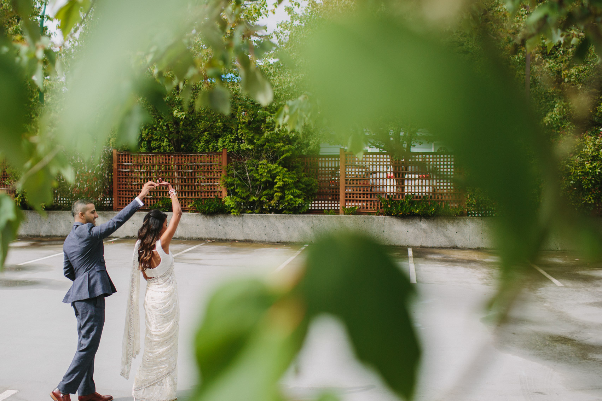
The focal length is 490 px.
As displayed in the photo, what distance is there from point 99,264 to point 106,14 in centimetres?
384

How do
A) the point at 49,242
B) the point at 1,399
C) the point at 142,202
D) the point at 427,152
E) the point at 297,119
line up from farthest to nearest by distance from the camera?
the point at 49,242 → the point at 142,202 → the point at 1,399 → the point at 297,119 → the point at 427,152

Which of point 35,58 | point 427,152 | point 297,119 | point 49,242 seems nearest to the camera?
point 427,152

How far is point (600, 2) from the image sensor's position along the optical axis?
474 mm

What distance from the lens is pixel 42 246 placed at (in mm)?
9471

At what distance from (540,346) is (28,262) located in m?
8.81

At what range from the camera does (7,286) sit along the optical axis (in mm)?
6259

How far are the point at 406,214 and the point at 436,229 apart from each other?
1468mm

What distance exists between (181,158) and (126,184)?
152 cm

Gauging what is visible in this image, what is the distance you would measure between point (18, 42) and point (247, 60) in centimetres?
46

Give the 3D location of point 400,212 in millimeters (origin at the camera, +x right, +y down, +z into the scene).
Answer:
(1859, 221, 9287)

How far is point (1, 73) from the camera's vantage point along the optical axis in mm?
251

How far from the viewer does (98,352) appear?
4325mm

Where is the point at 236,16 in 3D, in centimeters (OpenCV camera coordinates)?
(-10, -29, 76)

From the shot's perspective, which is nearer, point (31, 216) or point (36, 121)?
point (36, 121)

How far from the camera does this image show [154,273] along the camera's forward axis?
146 inches

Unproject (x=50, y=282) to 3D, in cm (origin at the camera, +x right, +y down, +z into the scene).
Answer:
(-336, 110, 649)

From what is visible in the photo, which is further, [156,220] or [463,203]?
[156,220]

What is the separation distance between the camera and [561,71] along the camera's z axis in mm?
344

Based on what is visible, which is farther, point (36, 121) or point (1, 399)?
point (1, 399)

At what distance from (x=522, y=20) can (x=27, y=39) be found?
13.6 inches

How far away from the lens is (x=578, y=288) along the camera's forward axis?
18.8 ft

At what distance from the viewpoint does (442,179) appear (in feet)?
0.68
